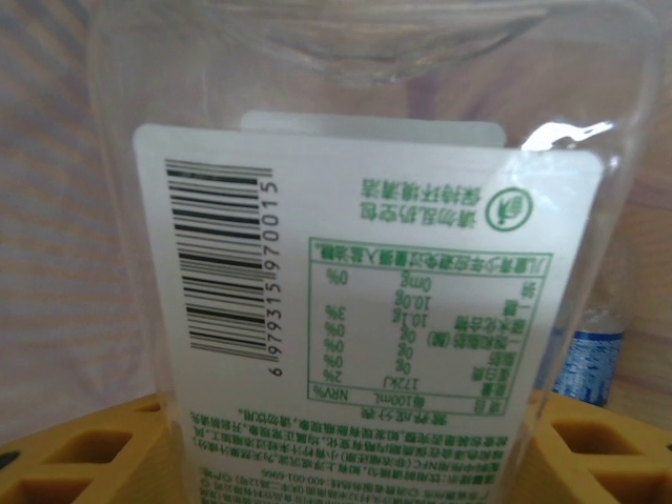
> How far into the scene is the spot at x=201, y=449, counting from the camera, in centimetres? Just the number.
6
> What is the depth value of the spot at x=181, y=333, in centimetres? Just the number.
6
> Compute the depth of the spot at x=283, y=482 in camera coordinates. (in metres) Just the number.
0.06
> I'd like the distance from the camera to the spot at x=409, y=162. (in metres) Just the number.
0.05
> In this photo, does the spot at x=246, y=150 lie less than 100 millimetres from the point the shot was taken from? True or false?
true
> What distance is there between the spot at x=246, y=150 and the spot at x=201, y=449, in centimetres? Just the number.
5
